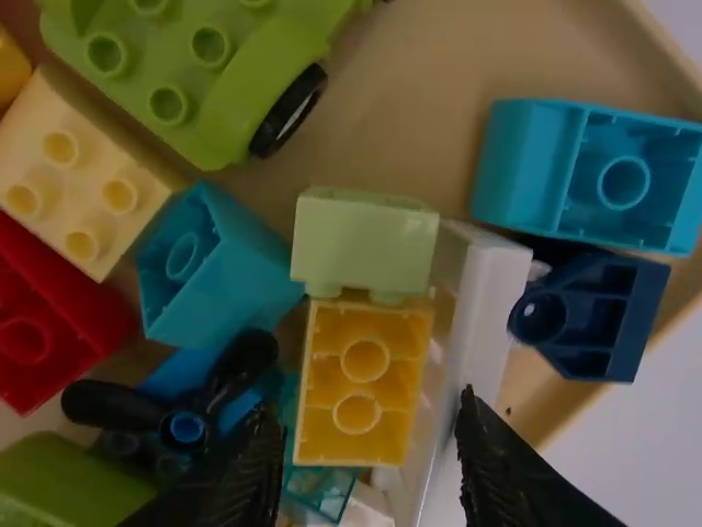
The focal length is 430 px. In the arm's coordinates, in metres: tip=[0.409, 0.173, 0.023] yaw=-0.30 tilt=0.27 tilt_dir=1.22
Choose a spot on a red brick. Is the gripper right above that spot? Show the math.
Red brick: at (44, 318)
Going straight down, the gripper lands at: (361, 399)
Offset right in the image ≈ -0.083 m
Offset up in the image ≈ 0.018 m
Image right, in the arm's axes = (cos(yaw), sin(yaw)) = (cos(-0.30), sin(-0.30)) = (0.955, -0.296)
Image up, in the arm's axes = (-sin(yaw), cos(yaw)) = (0.296, 0.955)
Move = offset right × image right + offset up × image up = -0.083 × (0.955, -0.296) + 0.018 × (0.296, 0.955) = (-0.074, 0.042) m
Target = tip + move = (0.409, 0.173) + (-0.074, 0.042) = (0.335, 0.215) m
Length of the move = √((-0.074)² + 0.042²) = 0.085 m
Lined up (within 0.02 m)? 0.085 ≥ 0.02, so no
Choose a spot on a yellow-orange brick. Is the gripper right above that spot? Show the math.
Yellow-orange brick: at (359, 412)
Going straight down, the gripper lands at: (361, 399)
Offset right in the image ≈ -0.001 m
Offset up in the image ≈ -0.004 m
Image right, in the arm's axes = (cos(yaw), sin(yaw)) = (cos(-0.30), sin(-0.30)) = (0.955, -0.296)
Image up, in the arm's axes = (-sin(yaw), cos(yaw)) = (0.296, 0.955)
Move = offset right × image right + offset up × image up = -0.001 × (0.955, -0.296) + (-0.004) × (0.296, 0.955) = (-0.002, -0.004) m
Target = tip + move = (0.409, 0.173) + (-0.002, -0.004) = (0.407, 0.169) m
Length of the move = √((-0.002)² + (-0.004)²) = 0.004 m
Lined up (within 0.02 m)? 0.004 < 0.02, so yes
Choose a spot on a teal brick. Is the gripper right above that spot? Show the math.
Teal brick: at (591, 175)
Going straight down, the gripper lands at: (361, 399)
Offset right in the image ≈ 0.061 m
Offset up in the image ≈ 0.054 m
Image right, in the arm's axes = (cos(yaw), sin(yaw)) = (cos(-0.30), sin(-0.30)) = (0.955, -0.296)
Image up, in the arm's axes = (-sin(yaw), cos(yaw)) = (0.296, 0.955)
Move = offset right × image right + offset up × image up = 0.061 × (0.955, -0.296) + 0.054 × (0.296, 0.955) = (0.074, 0.034) m
Target = tip + move = (0.409, 0.173) + (0.074, 0.034) = (0.483, 0.207) m
Length of the move = √(0.074² + 0.034²) = 0.081 m
Lined up (within 0.02 m)? 0.081 ≥ 0.02, so no
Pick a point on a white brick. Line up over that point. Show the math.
White brick: at (494, 318)
Going straight down, the gripper lands at: (361, 399)
Offset right in the image ≈ 0.030 m
Offset up in the image ≈ 0.023 m
Image right, in the arm's axes = (cos(yaw), sin(yaw)) = (cos(-0.30), sin(-0.30)) = (0.955, -0.296)
Image up, in the arm's axes = (-sin(yaw), cos(yaw)) = (0.296, 0.955)
Move = offset right × image right + offset up × image up = 0.030 × (0.955, -0.296) + 0.023 × (0.296, 0.955) = (0.035, 0.013) m
Target = tip + move = (0.409, 0.173) + (0.035, 0.013) = (0.444, 0.186) m
Length of the move = √(0.035² + 0.013²) = 0.037 m
Lined up to begin with (within 0.02 m)? 0.037 ≥ 0.02, so no
